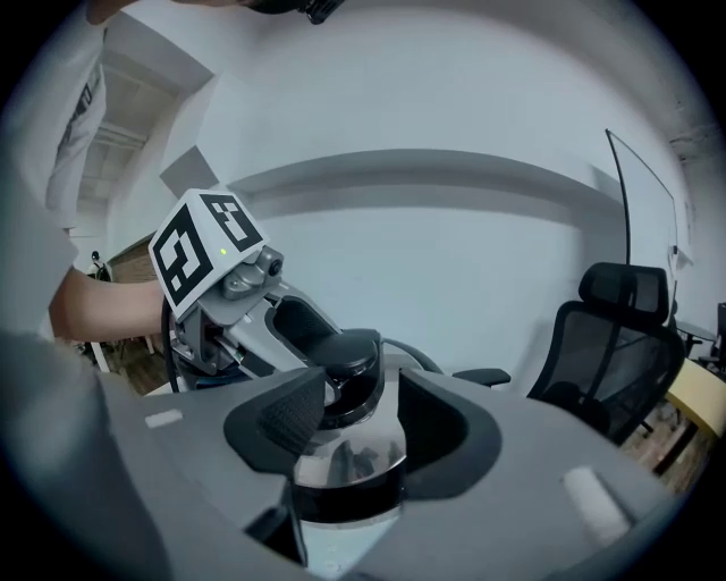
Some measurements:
<question>Looking at this photo, what's the depth of the point at <262, 153>?</question>
<answer>0.537 meters.</answer>
<question>Looking at this photo, what's the depth of the point at <457, 319>?</question>
<answer>0.653 meters.</answer>
<question>Looking at this photo, what's the depth of the point at <483, 171>?</question>
<answer>0.522 meters.</answer>
<question>Looking at this photo, what's the depth of the point at <406, 319>?</question>
<answer>0.690 meters.</answer>
<question>Looking at this photo, what's the depth of the point at <495, 184>?</question>
<answer>0.547 meters.</answer>
